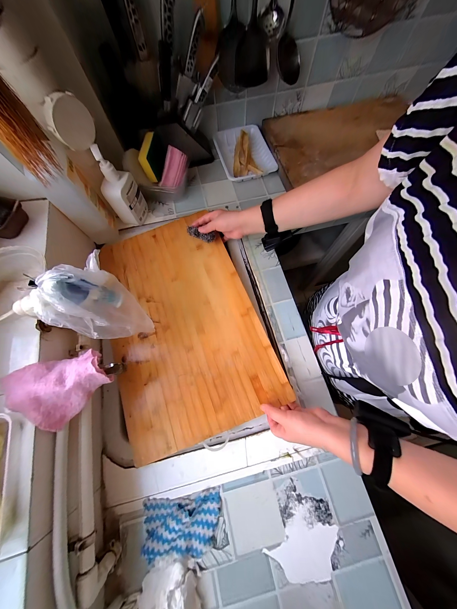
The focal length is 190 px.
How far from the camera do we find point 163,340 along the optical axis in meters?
0.46

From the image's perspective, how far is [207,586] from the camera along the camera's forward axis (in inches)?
13.20

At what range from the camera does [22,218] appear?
394mm

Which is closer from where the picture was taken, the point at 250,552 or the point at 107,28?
the point at 250,552

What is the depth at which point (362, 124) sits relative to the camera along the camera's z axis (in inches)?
26.94

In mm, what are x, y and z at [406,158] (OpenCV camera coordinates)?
(205, -168, 223)

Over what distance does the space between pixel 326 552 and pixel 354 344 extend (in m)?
0.39

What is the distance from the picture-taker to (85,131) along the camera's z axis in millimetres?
407

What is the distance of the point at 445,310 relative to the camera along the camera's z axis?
172mm

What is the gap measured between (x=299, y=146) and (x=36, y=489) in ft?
3.36

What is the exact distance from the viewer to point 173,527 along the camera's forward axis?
346 millimetres

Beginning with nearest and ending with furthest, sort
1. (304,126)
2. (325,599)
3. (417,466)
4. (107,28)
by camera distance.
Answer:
1. (417,466)
2. (325,599)
3. (107,28)
4. (304,126)

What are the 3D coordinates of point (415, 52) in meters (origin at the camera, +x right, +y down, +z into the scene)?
(0.618, -0.837, 0.642)

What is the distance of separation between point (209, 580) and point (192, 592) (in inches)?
1.28

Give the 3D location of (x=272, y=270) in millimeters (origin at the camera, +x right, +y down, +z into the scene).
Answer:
(123, -95, 540)

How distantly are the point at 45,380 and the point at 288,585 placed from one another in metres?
0.53

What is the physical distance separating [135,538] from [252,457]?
0.835ft

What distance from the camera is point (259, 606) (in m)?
0.32

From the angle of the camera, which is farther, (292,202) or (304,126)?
(304,126)

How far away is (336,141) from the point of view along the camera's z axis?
661mm

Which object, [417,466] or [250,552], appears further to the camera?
[250,552]

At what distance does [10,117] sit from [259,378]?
0.53 meters

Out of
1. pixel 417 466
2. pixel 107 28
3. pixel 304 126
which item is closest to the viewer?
pixel 417 466
